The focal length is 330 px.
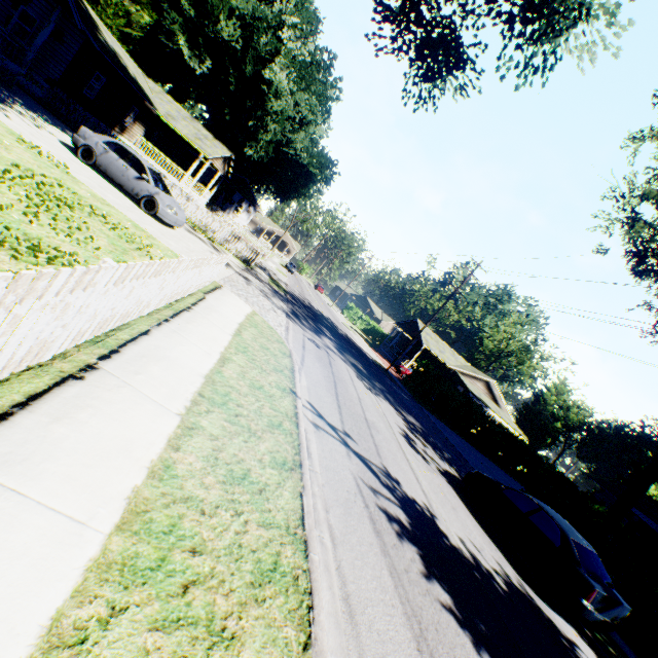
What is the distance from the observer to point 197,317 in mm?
7410

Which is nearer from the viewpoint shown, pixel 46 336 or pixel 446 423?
pixel 46 336

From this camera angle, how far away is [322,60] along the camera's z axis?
122 feet

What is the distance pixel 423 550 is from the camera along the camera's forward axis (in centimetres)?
582

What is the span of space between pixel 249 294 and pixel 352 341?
55.5ft

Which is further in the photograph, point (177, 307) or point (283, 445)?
point (177, 307)

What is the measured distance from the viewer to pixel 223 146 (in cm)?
3331

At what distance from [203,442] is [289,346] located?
23.5 ft

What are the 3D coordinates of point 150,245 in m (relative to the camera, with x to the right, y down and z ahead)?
(-5.35, -2.51, 9.87)

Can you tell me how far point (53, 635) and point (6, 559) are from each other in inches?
20.3

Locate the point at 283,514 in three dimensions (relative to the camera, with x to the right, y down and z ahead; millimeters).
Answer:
(-541, 2193, 3889)

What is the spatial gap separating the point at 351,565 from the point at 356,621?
687 millimetres

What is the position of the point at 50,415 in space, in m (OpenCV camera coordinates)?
(-2.43, 0.76, 2.87)

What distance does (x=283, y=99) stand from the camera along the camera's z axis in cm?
3212

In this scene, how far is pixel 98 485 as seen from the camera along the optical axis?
265 centimetres

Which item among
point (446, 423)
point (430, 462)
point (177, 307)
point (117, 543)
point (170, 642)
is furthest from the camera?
point (446, 423)

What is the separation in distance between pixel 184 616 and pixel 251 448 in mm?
2289

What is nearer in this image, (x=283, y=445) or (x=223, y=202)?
(x=283, y=445)

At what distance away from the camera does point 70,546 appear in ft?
7.15

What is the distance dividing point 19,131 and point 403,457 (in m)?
15.8

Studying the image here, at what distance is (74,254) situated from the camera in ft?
19.1

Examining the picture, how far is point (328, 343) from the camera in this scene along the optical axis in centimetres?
1864

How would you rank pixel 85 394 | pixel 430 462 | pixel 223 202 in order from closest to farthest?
pixel 85 394, pixel 430 462, pixel 223 202
